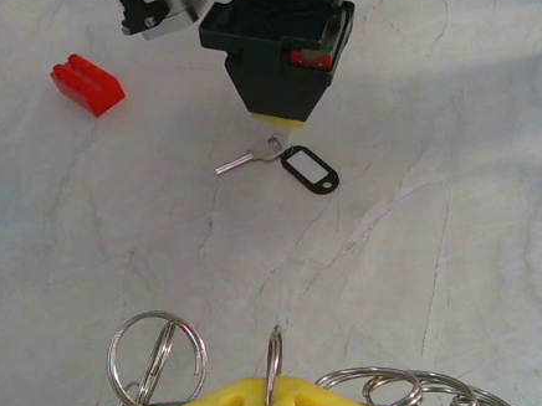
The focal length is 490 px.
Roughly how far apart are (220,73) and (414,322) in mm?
262

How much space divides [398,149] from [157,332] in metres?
0.196

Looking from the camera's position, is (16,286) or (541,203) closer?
(541,203)

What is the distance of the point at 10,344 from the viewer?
11.34 inches

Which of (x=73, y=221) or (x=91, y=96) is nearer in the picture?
(x=73, y=221)

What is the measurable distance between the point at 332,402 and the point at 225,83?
1.168 feet

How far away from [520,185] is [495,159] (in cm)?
2.4

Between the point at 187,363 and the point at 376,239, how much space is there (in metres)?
0.131

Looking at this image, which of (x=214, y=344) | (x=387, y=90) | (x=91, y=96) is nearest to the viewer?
(x=214, y=344)

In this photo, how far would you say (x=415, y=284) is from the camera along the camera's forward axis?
0.271 m

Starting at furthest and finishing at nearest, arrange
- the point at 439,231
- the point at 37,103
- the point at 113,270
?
the point at 37,103 → the point at 113,270 → the point at 439,231

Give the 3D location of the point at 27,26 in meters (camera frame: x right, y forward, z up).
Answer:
(-0.258, 0.518, 0.187)

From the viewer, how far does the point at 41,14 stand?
0.531 meters

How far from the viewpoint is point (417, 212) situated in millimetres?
299

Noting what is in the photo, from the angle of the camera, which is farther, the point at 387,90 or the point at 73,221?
the point at 387,90

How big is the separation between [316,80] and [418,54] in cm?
18.5

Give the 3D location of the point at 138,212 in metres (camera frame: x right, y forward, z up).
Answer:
(-0.091, 0.335, -0.007)

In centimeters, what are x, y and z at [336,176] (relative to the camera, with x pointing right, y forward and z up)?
(4.3, 32.6, 1.7)

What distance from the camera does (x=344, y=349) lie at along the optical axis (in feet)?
0.837

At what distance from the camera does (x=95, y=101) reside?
400 mm

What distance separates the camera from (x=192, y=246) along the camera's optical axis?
12.24 inches

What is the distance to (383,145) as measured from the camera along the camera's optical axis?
33.7 centimetres

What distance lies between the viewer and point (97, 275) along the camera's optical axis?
309 millimetres
